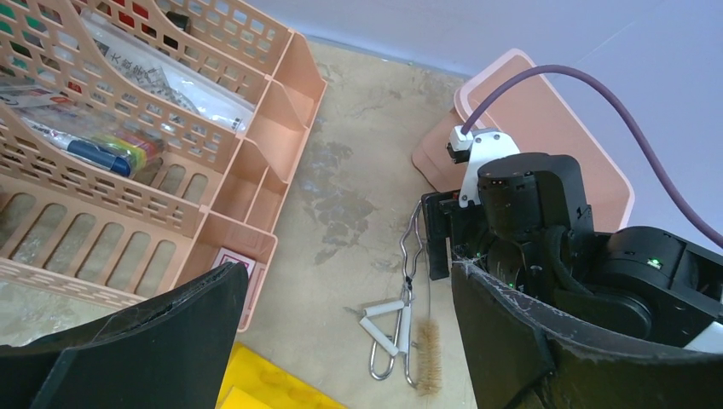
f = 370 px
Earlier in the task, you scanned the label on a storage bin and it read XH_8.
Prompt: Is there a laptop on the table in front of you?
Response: No, there isn't.

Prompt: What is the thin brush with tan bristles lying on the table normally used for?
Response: It is normally used for scrubbing the inside of narrow containers such as tubes or bottles.

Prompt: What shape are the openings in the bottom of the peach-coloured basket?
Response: They are long slots with rounded ends.

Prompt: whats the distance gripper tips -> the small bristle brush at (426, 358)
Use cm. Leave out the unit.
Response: 34.5

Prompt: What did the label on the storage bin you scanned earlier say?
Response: It said XH_8.

